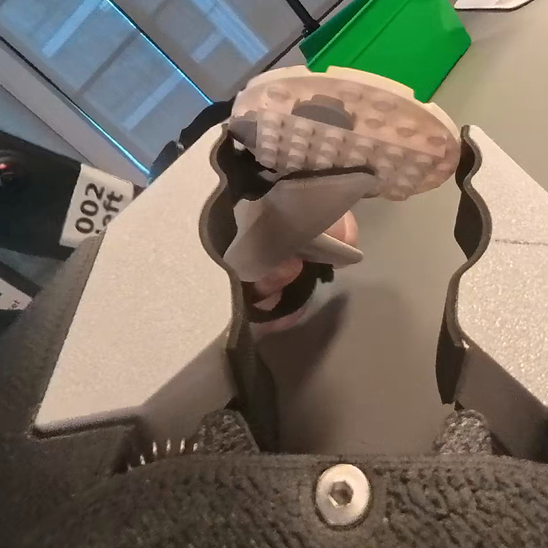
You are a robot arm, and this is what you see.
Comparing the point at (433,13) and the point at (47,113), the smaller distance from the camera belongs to the point at (433,13).
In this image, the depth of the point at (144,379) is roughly 74 mm.
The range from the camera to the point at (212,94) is 2992 mm.
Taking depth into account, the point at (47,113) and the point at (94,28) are 660 mm apart.
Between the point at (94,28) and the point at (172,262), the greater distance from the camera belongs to the point at (94,28).
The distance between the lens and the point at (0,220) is 209 mm.
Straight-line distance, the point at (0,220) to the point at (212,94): 3036 mm.
